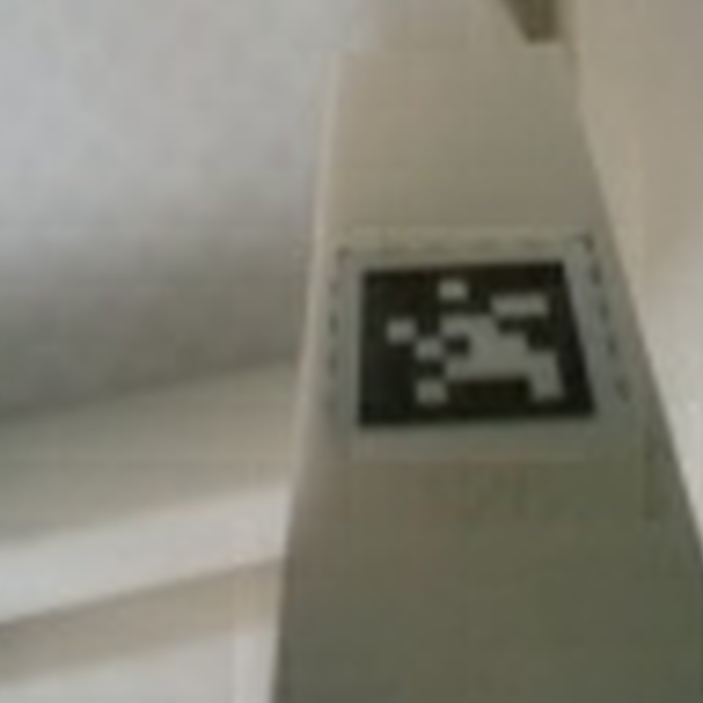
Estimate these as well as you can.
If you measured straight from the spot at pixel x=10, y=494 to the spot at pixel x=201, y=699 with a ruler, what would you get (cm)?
3.4

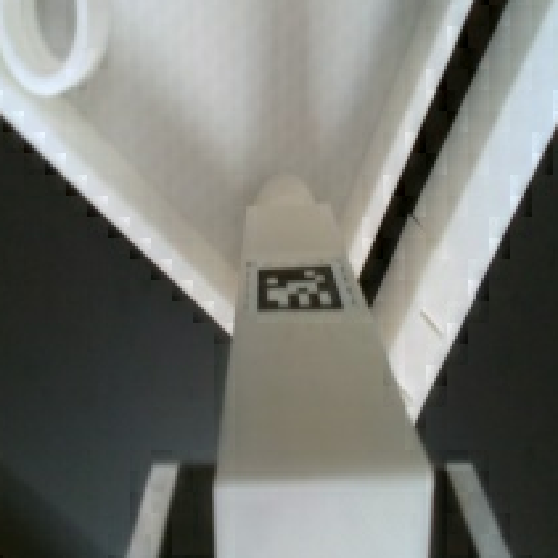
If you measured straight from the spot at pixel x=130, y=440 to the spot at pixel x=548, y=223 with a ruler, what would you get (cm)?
20.9

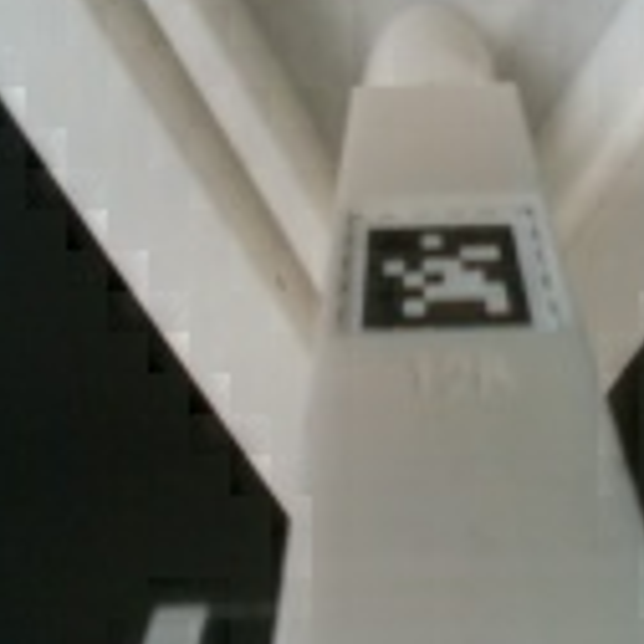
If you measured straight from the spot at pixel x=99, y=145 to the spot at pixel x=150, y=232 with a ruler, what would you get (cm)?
1.4

